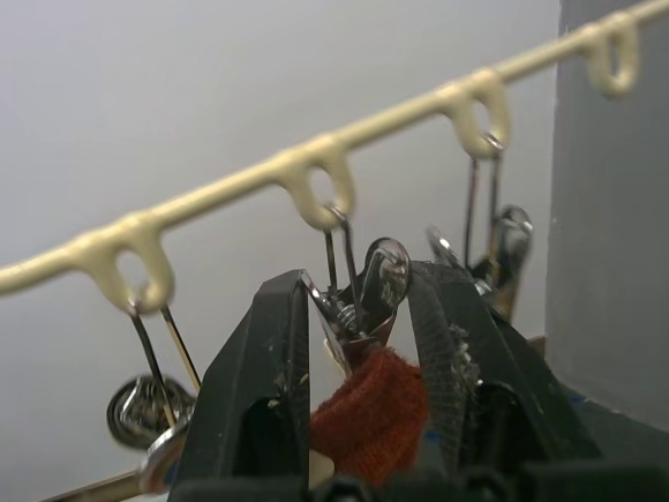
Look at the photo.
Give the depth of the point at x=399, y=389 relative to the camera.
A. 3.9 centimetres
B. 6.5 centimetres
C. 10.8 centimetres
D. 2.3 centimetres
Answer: C.
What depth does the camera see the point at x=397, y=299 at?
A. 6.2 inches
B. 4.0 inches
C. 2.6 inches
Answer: B.
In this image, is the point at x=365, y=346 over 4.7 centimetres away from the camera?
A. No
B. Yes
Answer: B.
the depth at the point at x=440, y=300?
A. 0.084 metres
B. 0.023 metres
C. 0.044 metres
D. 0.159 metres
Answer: A.
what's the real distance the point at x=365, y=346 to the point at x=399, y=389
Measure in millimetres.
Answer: 13 millimetres
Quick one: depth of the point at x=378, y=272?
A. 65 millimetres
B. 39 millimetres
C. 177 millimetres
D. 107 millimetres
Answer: D.
